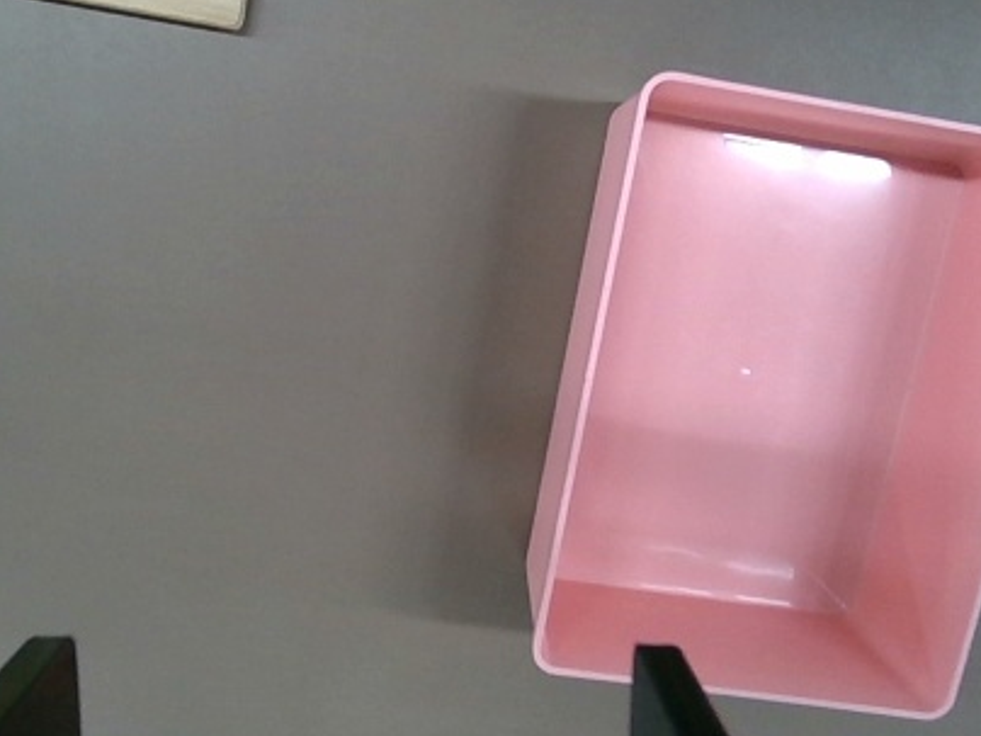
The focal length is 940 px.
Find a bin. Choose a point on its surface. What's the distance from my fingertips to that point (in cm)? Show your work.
Where the fingertips would meet: pixel (364, 661), depth ≈ 16.4 cm
Bin: pixel (581, 389), depth ≈ 49.8 cm
Forward = object depth - fingertip depth = 49.8 - 16.4 = 33.4 cm
Right of the fingertips ≈ 9.3 cm
Down from the fingertips ≈ -2.3 cm
Straight-line distance = √(forward² + right² + down²) = √(33.4² + 9.3² + (-2.3)²) = 34.7 cm
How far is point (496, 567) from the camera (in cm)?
60.5
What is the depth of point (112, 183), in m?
0.554
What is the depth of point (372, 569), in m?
0.603
